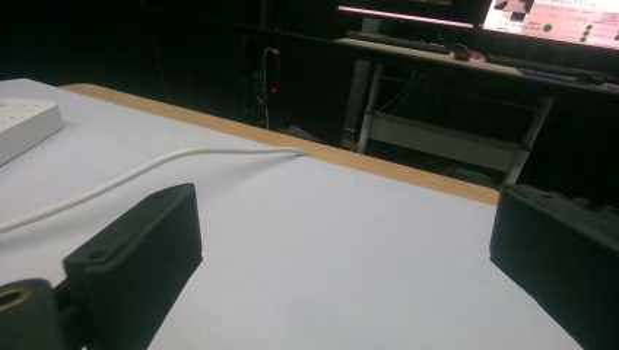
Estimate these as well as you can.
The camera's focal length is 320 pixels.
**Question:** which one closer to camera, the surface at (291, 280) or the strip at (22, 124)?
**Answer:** surface at (291, 280)

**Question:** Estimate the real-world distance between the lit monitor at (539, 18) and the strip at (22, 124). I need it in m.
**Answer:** 1.69

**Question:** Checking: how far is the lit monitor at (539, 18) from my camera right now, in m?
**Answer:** 1.30

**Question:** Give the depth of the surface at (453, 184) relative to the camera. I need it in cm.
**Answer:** 46

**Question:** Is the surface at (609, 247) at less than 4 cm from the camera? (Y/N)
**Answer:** N

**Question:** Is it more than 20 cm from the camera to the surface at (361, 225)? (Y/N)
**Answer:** Y

